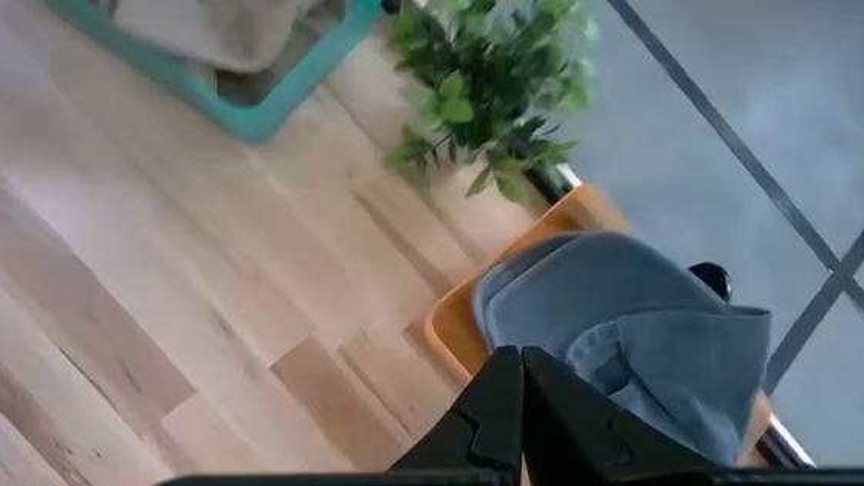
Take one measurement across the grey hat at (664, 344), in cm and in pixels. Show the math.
Actual size ≈ 22.7 cm
Edges: (500, 263), (758, 391)
Apparent size = √((758 - 500)² + (391 - 263)²) = 288 px
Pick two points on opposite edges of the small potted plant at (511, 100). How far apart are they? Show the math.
Actual size ≈ 12.5 cm
Edges: (411, 100), (590, 100)
Apparent size = 590 - 411 = 179 px
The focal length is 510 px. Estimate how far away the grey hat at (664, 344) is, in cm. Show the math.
Depth = focal length · actual size / apparent size = 510 · 22.7 / 288 = 40.2 cm
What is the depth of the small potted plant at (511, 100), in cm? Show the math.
Depth = focal length · actual size / apparent size = 510 · 12.5 / 179 = 35.6 cm
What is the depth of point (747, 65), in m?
1.893
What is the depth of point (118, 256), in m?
0.354
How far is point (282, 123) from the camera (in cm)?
41.1
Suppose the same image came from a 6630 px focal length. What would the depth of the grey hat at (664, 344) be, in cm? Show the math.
Depth = focal length · actual size / apparent size = 6630 · 22.7 / 288 = 522.6 cm
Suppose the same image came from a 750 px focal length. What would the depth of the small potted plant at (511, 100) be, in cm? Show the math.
Depth = focal length · actual size / apparent size = 750 · 12.5 / 179 = 52.4 cm
